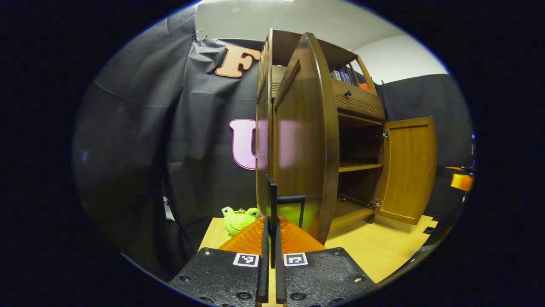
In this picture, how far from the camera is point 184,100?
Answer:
49.0 centimetres.
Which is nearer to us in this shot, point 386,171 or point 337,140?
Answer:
Point 337,140.
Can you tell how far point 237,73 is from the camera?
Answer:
67.1 centimetres.
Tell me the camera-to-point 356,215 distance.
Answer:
47.3 centimetres.
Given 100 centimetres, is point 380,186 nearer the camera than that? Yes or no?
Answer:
Yes.
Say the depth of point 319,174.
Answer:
15.3 centimetres.
